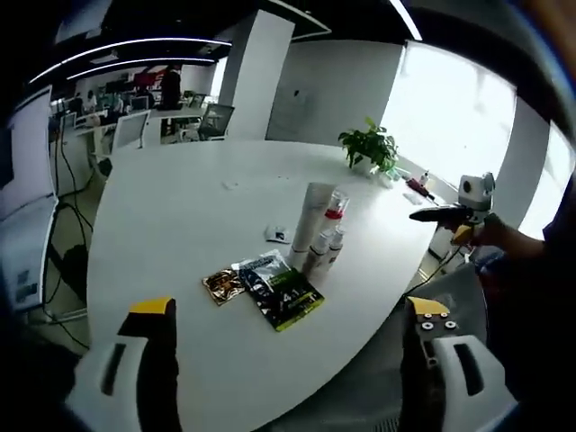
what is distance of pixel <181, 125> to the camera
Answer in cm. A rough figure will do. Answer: roughly 258 cm
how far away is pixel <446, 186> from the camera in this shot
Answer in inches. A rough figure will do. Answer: roughly 69 in
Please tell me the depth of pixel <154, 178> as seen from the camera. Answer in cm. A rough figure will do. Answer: roughly 54 cm
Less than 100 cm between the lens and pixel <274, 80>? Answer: no
